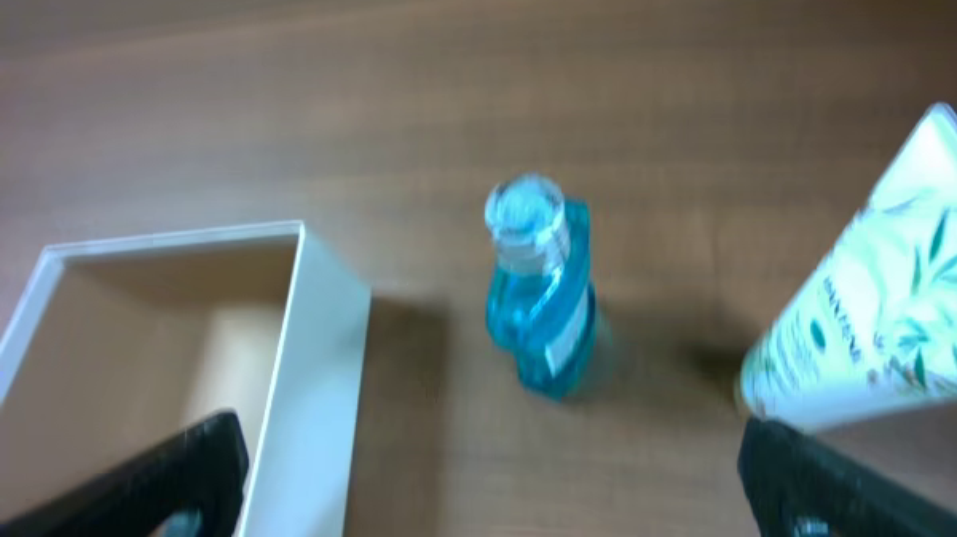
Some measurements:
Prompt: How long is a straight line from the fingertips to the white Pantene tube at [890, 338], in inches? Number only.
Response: 5.7

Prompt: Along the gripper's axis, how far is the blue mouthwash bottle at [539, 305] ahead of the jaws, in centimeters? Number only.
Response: 11.9

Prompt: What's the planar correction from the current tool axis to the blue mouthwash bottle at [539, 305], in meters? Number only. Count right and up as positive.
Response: (0.014, -0.042)

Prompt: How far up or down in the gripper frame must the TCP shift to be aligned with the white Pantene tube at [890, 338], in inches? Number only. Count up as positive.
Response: -1.0

